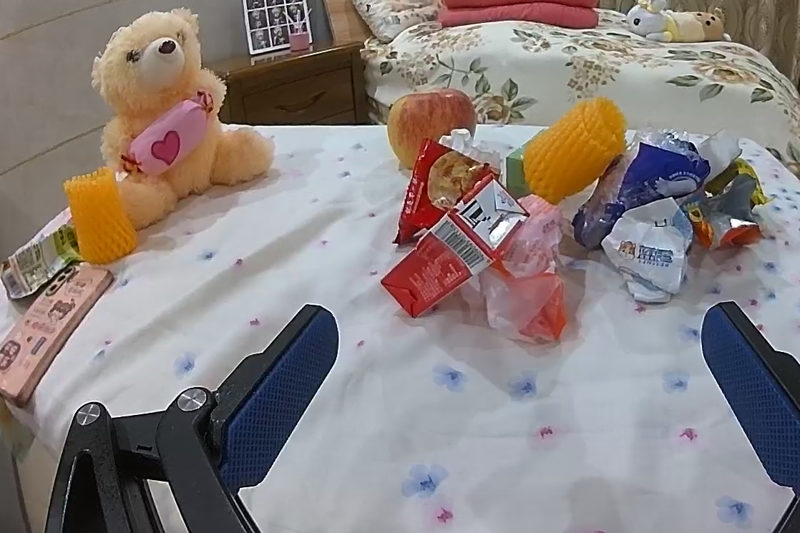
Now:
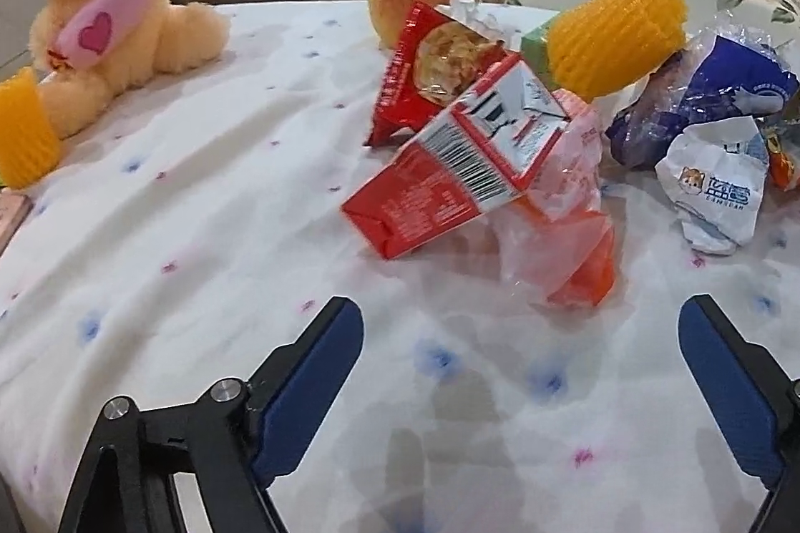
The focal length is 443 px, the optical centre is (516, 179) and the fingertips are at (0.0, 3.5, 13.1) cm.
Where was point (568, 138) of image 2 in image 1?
[532, 228]
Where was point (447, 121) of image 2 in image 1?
[447, 219]
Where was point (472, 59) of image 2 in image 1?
[468, 178]
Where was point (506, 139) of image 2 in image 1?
[483, 228]
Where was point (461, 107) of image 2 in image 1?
[455, 211]
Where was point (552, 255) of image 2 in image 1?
[519, 302]
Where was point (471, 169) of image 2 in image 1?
[463, 247]
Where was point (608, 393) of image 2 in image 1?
[564, 392]
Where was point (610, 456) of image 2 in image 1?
[565, 431]
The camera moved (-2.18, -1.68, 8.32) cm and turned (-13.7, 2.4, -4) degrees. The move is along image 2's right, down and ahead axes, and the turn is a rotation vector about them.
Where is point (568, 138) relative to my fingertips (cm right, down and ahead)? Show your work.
Same point in image 1: (532, 228)
Lens distortion: small
Corrected for the turn = (532, 228) rotated by (13.7, -2.4, 4) degrees = (514, 122)
Parallax in x = 514 - 568 = -54 px
Pixels from centre = 514 - 516 = -2 px
Depth = (focal length × move right - pixels from centre × move ahead) / parallax = (443 × (-2.18) - (-2) × 8.32) / (-54) = (-965.74 - (-16.64)) / (-54) = -949.1 / (-54) = 17.6 cm
Right of the camera = (x - centre x) × depth / focal length = (568 - 516) × 17.6 / 443 = 2.1 cm
Down from the camera = (y - centre y) × depth / focal length = (138 - 179) × 17.6 / 443 = -1.6 cm
Offset = (right, down, depth) - fingertips = (2.1, -1.6, 17.6) - (0.0, 3.5, 13.1) = (2.1, -5.1, 4.5) cm
Would the fingertips close on that exact spot? no
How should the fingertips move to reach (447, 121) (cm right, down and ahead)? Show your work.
Same point in image 1: (447, 219)
Lens distortion: small
Corrected for the turn = (447, 219) rotated by (13.7, -2.4, 4) degrees = (428, 107)
Parallax in x = 428 - 447 = -19 px
Pixels from centre = 428 - 516 = -88 px
Depth = (focal length × move right - pixels from centre × move ahead) / parallax = (443 × (-2.18) - (-88) × 8.32) / (-19) = (-965.74 - (-732.16)) / (-19) = -233.58 / (-19) = 12.3 cm
Right of the camera = (x - centre x) × depth / focal length = (447 - 516) × 12.3 / 443 = -1.9 cm
Down from the camera = (y - centre y) × depth / focal length = (121 - 179) × 12.3 / 443 = -1.6 cm
Offset = (right, down, depth) - fingertips = (-1.9, -1.6, 12.3) - (0.0, 3.5, 13.1) = (-1.9, -5.1, -0.8) cm
Would the fingertips close on that exact spot? no
